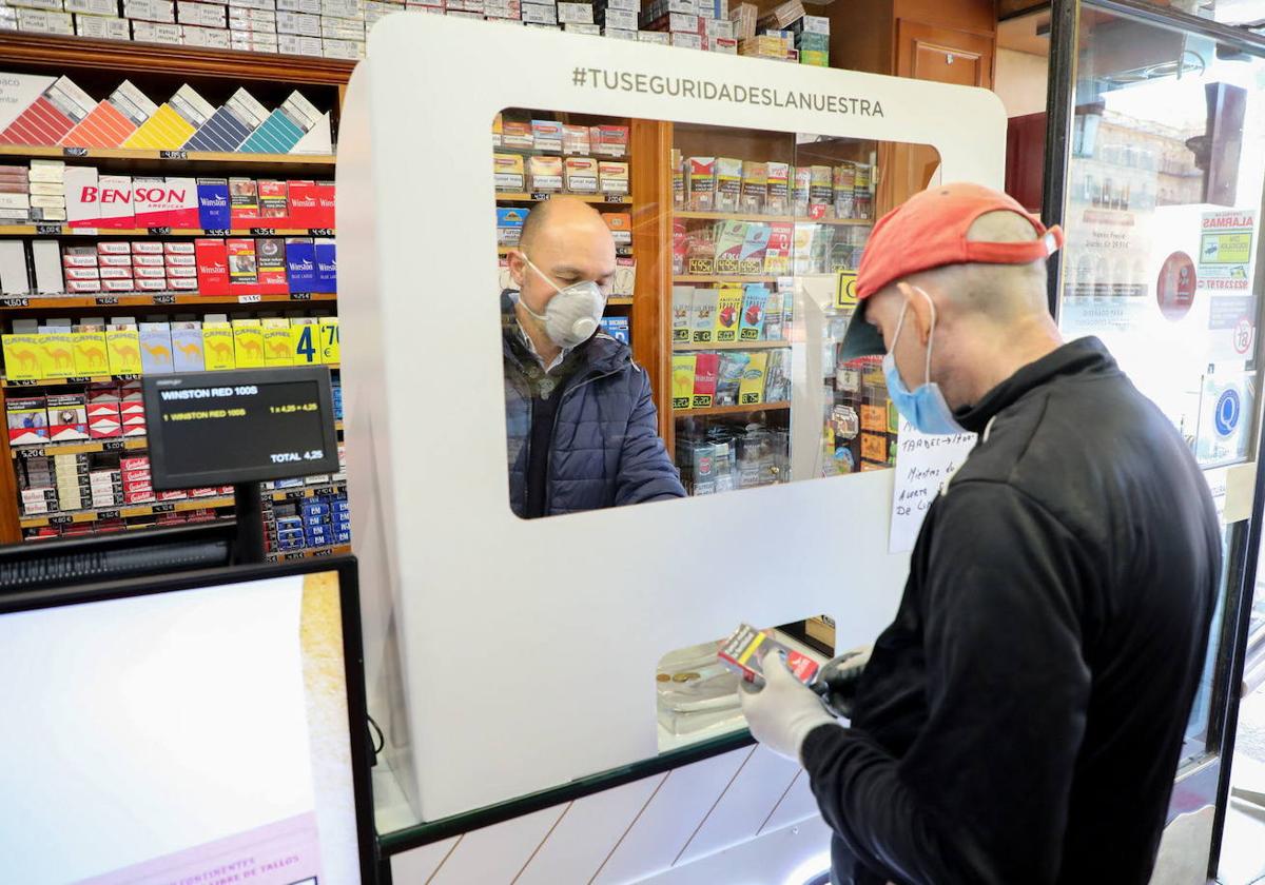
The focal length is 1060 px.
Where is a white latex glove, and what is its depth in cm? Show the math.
Pixel: (782, 709)
Endpoints: (764, 657), (798, 761)
Apparent span = √((798 - 764)² + (761 - 657)²) = 109 px
True span ≈ 12.9 cm
Distance = focal length · true span / apparent span = 1060 · 12.9 / 109 = 125.4 cm
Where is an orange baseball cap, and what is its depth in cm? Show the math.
Pixel: (936, 248)
Endpoints: (848, 323), (1017, 202)
Apparent span = √((1017 - 848)² + (323 - 202)²) = 208 px
True span ≈ 22.3 cm
Distance = focal length · true span / apparent span = 1060 · 22.3 / 208 = 113.6 cm
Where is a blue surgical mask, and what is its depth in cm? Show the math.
Pixel: (926, 393)
Endpoints: (900, 309), (931, 432)
Apparent span = √((931 - 900)² + (432 - 309)²) = 127 px
True span ≈ 15.2 cm
Distance = focal length · true span / apparent span = 1060 · 15.2 / 127 = 126.9 cm
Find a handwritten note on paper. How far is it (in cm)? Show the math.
Pixel: (921, 478)
Endpoints: (890, 551), (938, 436)
Apparent span = √((938 - 890)² + (551 - 436)²) = 125 px
True span ≈ 17.6 cm
Distance = focal length · true span / apparent span = 1060 · 17.6 / 125 = 149.2 cm
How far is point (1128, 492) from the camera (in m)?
0.999
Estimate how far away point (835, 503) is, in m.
1.402
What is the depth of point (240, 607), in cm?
102.8
